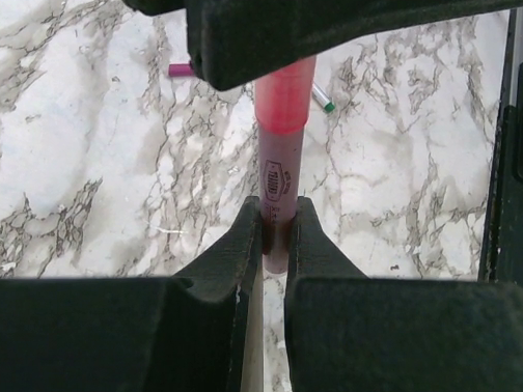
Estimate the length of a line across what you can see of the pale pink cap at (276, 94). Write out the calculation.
Real size ≈ 1.2 cm
Endpoints: (255, 94), (309, 94)
Apparent size = 309 − 255 = 54 px
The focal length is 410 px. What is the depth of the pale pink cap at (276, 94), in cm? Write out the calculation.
Distance = focal length × real size / apparent size = 410 × 1.2 / 54 = 9.1 cm
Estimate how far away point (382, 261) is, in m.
0.399
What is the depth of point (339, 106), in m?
0.459
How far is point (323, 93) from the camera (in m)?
0.448
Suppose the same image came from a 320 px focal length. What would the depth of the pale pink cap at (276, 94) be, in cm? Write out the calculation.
Distance = focal length × real size / apparent size = 320 × 1.2 / 54 = 7.1 cm
